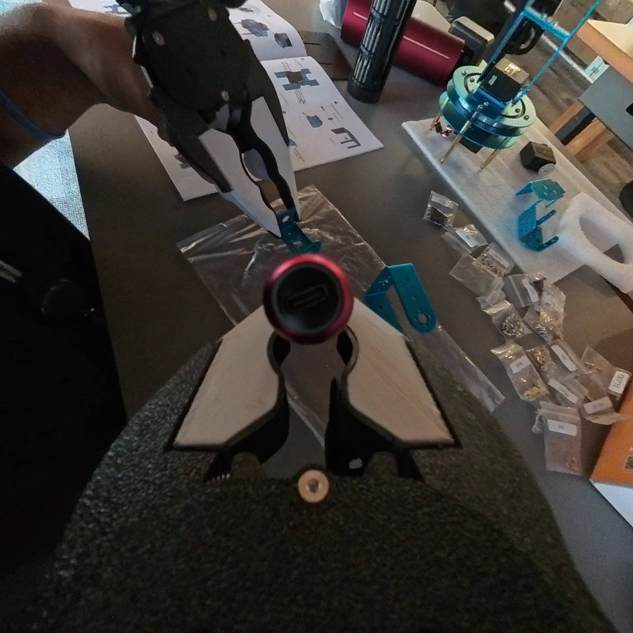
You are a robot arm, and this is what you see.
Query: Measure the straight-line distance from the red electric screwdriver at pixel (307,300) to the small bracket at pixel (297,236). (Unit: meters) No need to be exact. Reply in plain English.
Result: It's about 0.21m.
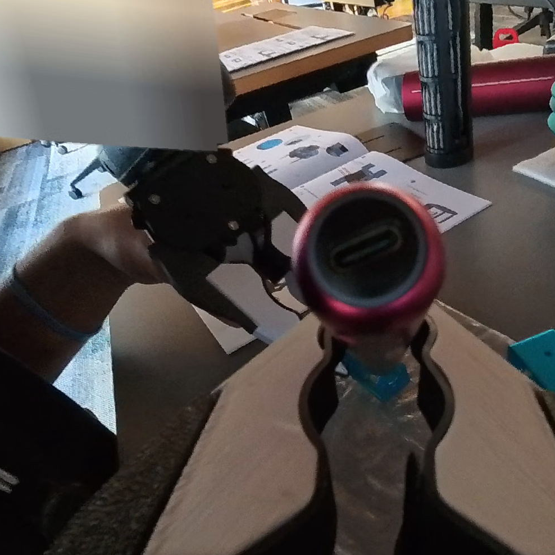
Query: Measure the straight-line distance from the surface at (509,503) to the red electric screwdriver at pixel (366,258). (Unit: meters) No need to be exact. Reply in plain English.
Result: It's about 0.05m.
